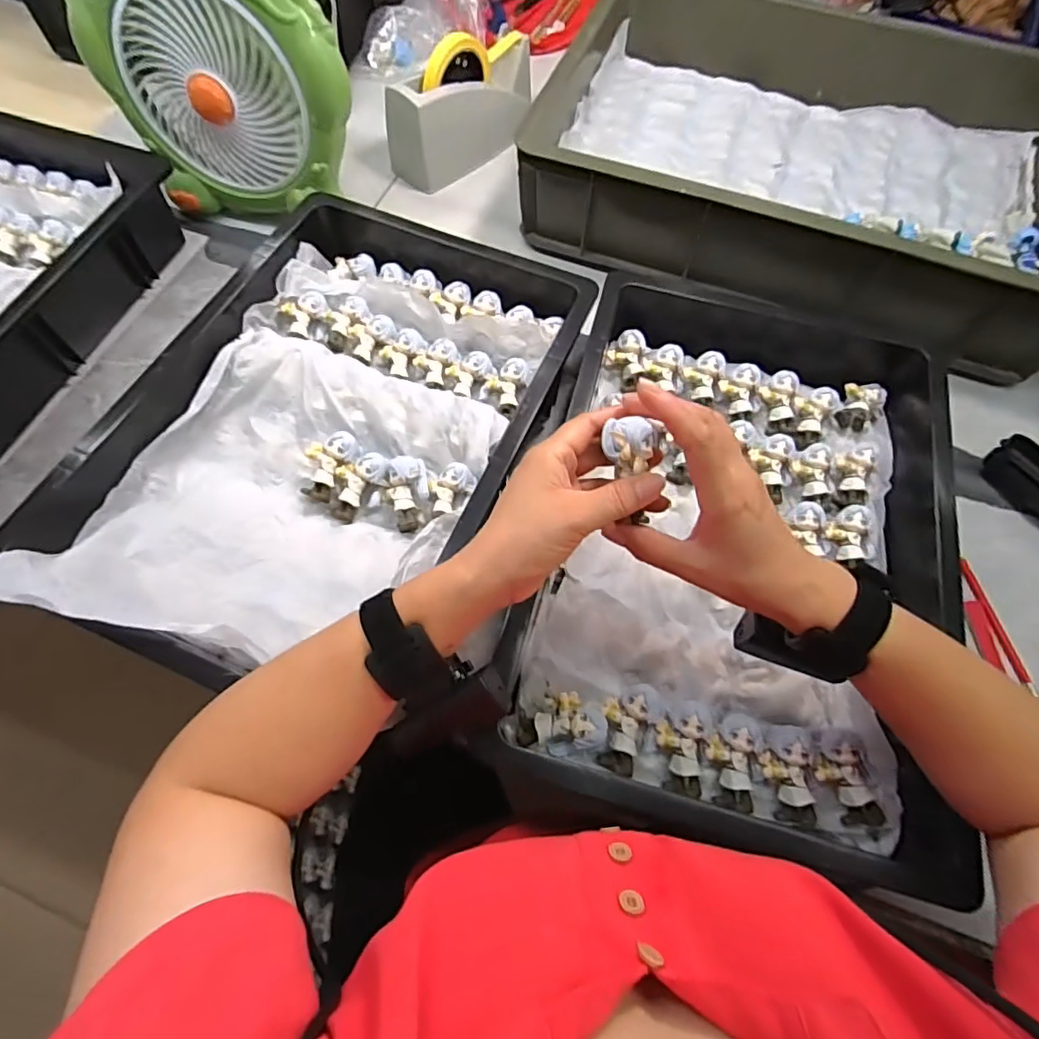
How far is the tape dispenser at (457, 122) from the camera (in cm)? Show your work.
Edge pixels: (452, 32), (452, 184)
True size: about 18.4 cm
Size in the image = 184 - 32 = 152 px
Focal length: about 570 px
Distance from the camera = focal length * true size / size in the image = 570 * 18.4 / 152 = 69.0 cm
